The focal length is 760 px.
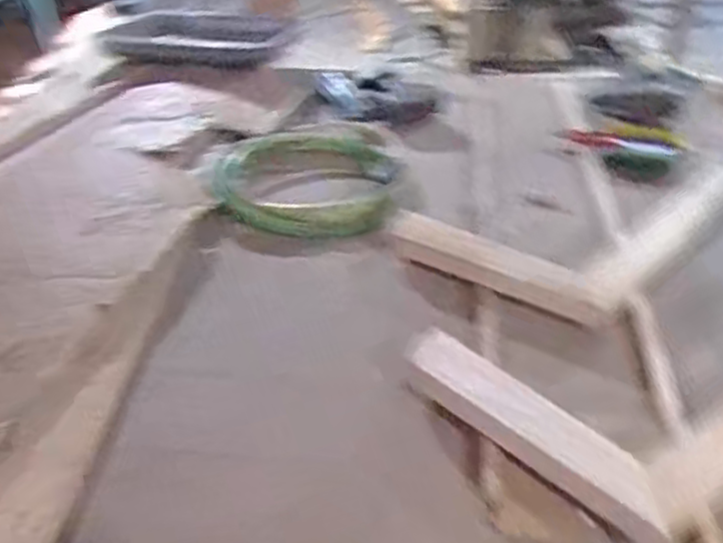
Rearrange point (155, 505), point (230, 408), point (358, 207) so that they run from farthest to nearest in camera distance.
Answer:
point (358, 207)
point (230, 408)
point (155, 505)

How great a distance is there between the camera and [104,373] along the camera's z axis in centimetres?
82.7

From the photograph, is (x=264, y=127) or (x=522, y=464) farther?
(x=264, y=127)

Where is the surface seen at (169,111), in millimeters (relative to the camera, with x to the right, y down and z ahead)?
(-343, -286, 1351)

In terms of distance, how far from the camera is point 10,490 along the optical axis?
2.203 feet

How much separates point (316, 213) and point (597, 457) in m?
0.552

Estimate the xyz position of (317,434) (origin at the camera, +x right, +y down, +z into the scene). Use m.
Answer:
(-0.044, 0.160, 0.744)

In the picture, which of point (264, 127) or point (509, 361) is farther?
point (264, 127)

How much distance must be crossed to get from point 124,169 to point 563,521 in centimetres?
80.9

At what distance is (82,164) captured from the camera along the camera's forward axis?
1.167 metres

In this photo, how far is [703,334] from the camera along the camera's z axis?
0.927 m

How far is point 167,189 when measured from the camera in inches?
43.53

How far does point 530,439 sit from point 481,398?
6.4cm

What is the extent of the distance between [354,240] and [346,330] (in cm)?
13.1

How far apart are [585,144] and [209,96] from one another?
673 mm

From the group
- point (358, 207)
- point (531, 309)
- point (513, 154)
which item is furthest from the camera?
point (513, 154)

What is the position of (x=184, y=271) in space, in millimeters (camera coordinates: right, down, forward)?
(-241, 1, 1030)

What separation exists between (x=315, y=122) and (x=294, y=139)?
4.7 centimetres

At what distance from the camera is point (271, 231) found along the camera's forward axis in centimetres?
110.6

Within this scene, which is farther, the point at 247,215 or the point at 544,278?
the point at 247,215

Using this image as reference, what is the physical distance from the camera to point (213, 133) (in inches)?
50.49

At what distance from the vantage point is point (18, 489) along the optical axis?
67.6 cm

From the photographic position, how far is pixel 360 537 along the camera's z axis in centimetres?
66.7
